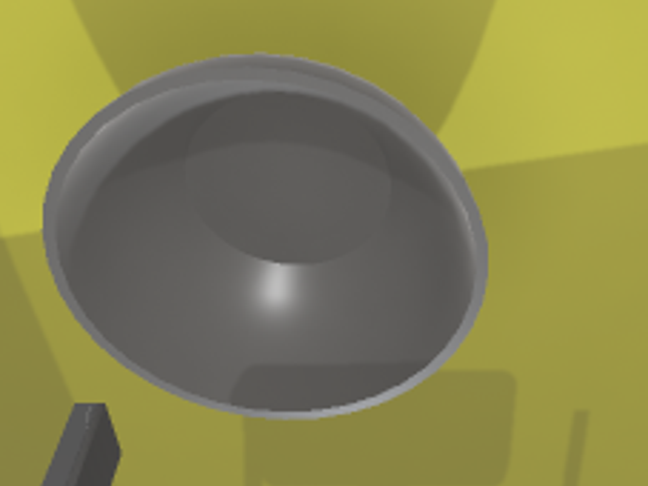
[INFO] pixel column 47, row 347 depth: 12.3 inches.
[INFO] the bowl seen at column 266, row 238 z-depth: 10.8 inches.
[INFO] viewer distance to pixel column 375, row 458: 13.1 inches.
[INFO] pixel column 249, row 172 depth (from camera): 10.3 inches.
[INFO] range to pixel column 321, row 375: 10.5 inches.
[INFO] pixel column 483, row 421 range from camera: 12.4 inches.
